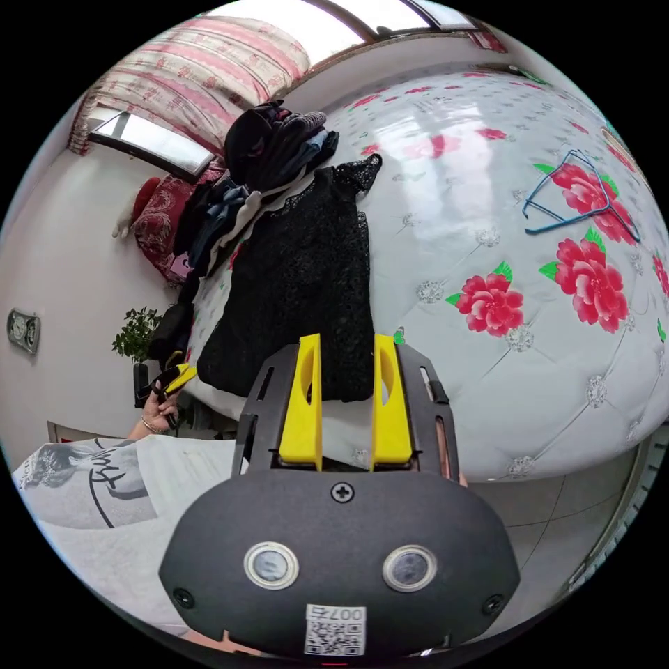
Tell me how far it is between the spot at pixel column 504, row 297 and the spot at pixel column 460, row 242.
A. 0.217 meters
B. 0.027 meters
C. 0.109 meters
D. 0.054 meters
C
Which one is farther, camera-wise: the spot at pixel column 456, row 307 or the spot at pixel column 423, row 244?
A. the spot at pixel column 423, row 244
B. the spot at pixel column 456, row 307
A
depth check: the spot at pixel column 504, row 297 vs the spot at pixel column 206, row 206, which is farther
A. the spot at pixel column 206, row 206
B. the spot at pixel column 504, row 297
A
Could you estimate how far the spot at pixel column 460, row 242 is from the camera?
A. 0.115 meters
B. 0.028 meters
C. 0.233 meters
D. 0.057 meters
C
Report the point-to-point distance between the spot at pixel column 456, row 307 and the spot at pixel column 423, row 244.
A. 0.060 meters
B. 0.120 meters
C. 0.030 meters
B
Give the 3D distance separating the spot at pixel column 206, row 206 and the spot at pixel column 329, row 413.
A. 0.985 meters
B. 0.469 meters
A
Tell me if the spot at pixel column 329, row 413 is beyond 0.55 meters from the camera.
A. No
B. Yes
A
